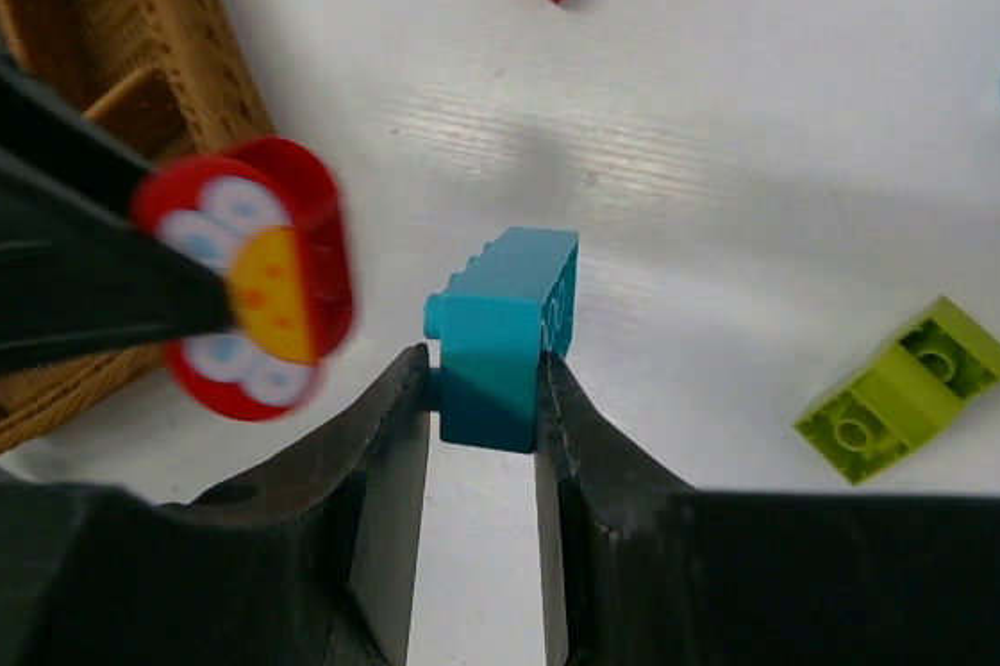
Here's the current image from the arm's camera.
> Seen from the reverse side of a transparent slide of this photo, which side of the lime-green lego located at (941, 361) is the teal-blue lego located at (504, 309) on: left or right?
Right
> If the picture were reflected across its vertical centre line, is the teal-blue lego located at (504, 309) then to the right or left of the lime-green lego located at (941, 361)?
Right
